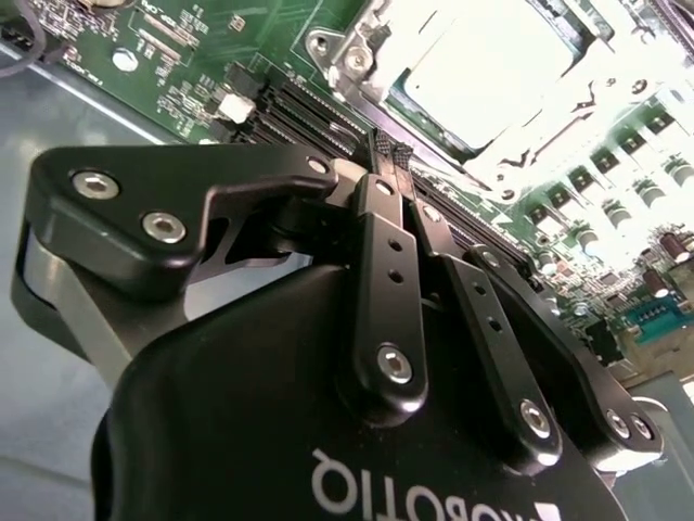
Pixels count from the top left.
How far does the camera sit from the spot at <369, 103>?
Answer:
Approx. 15.3 centimetres
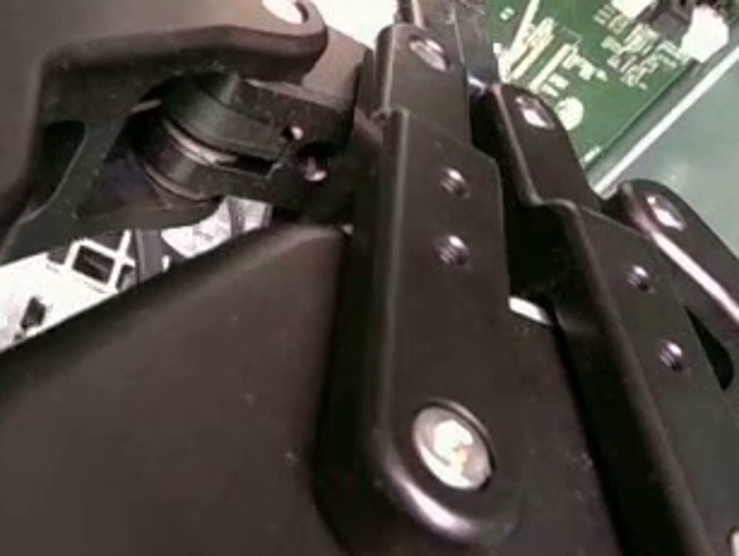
How far does the camera sit from the spot at <285, 407>?
Answer:
Approx. 7.5 centimetres
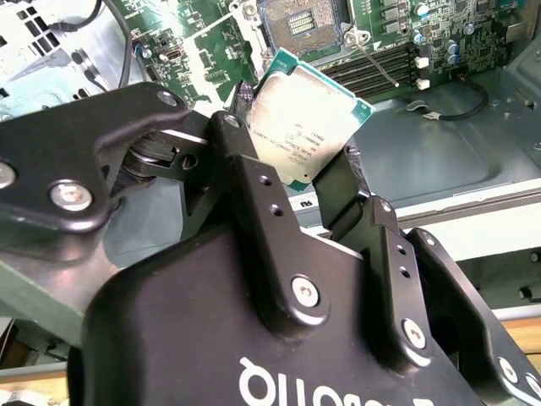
How far does the camera sit from the spot at <36, 263>?
Answer:
Approx. 6.1 centimetres
